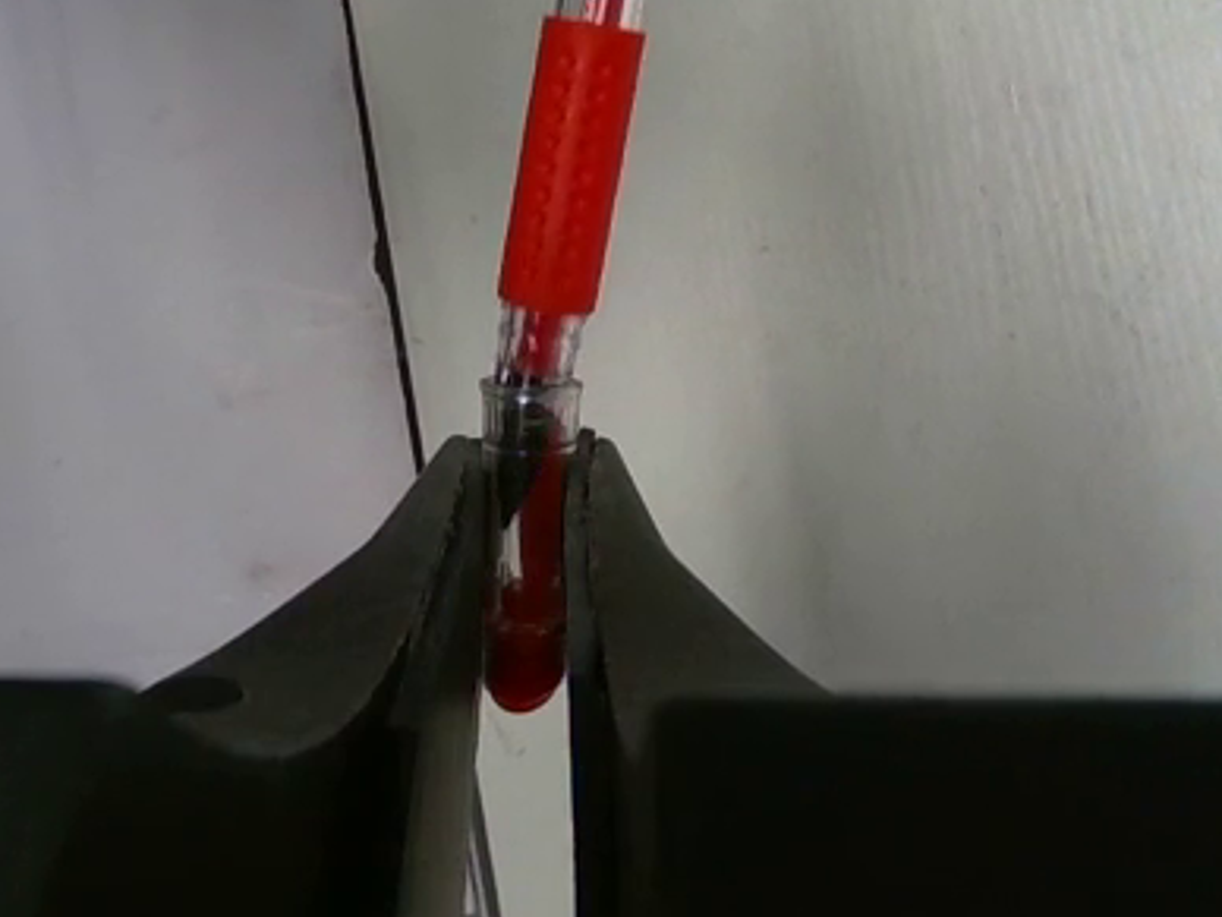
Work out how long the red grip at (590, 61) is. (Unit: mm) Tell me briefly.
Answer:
The real-world length of the red grip at (590, 61) comes to approximately 28 millimeters.
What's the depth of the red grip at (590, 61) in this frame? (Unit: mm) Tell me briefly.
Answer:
Relative to the camera, the red grip at (590, 61) sits at a depth of 120 millimeters.
